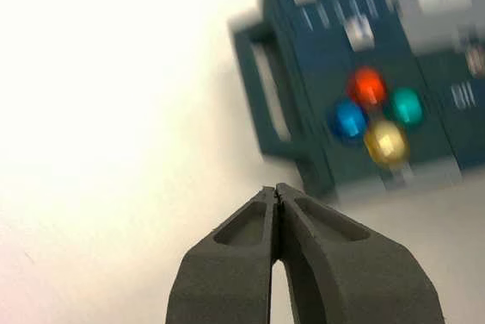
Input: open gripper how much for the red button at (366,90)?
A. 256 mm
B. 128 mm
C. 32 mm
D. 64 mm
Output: C.
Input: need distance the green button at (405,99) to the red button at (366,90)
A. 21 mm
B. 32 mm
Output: B.
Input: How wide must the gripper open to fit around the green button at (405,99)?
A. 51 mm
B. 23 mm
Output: B.
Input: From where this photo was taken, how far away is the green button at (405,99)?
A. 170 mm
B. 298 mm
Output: B.
